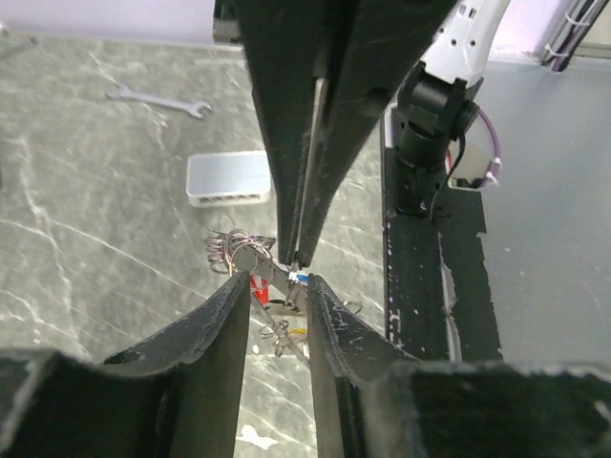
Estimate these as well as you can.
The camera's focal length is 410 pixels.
When the point at column 54, row 168 and the point at column 275, row 146 are compared by distance to the camera, the closer is the point at column 275, row 146.
Of the point at column 369, row 114 and the point at column 274, row 404, the more distant from the viewpoint is the point at column 274, row 404.
Out of the point at column 312, row 284 and the point at column 225, row 217, the one further from the camera is the point at column 225, row 217.
